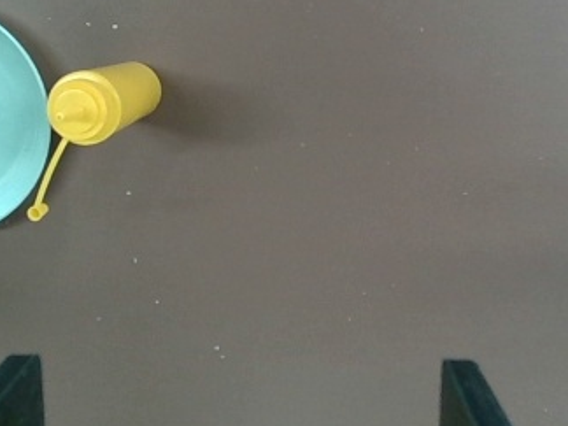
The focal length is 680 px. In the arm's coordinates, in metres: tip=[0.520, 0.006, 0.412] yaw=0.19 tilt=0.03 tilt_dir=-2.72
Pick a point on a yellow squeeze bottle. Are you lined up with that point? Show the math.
Yellow squeeze bottle: at (106, 99)
Going straight down, the gripper lands at: (291, 138)
Gap right in the picture ~ -0.112 m
Gap up in the picture ~ 0.046 m
Picture right, in the arm's axes = (cos(yaw), sin(yaw)) = (cos(0.19), sin(0.19)) = (0.982, 0.189)
Picture up, in the arm's axes = (-sin(yaw), cos(yaw)) = (-0.189, 0.982)
Move = gap right * picture right + gap up * picture up = -0.112 * (0.982, 0.189) + 0.046 * (-0.189, 0.982) = (-0.119, 0.024) m
New position = tip + move = (0.520, 0.006) + (-0.119, 0.024) = (0.401, 0.030) m
Distance to move = sqrt((-0.119)**2 + 0.024**2) = 0.121 m
Lined up (within 0.02 m)? 0.121 >= 0.02, so no
